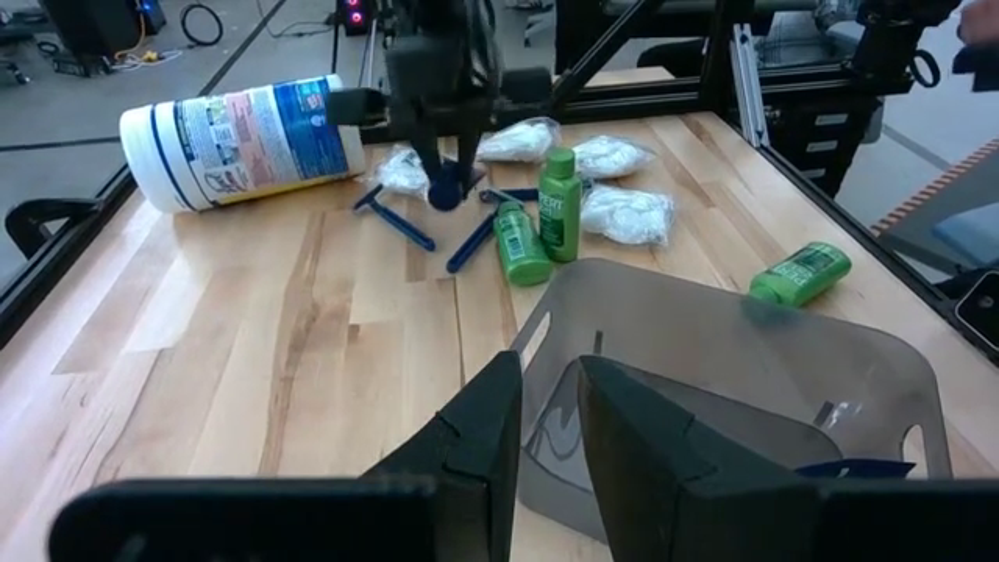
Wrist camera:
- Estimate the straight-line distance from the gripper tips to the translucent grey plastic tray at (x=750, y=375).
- Right now, the translucent grey plastic tray at (x=750, y=375) is 250 mm from the gripper tips.
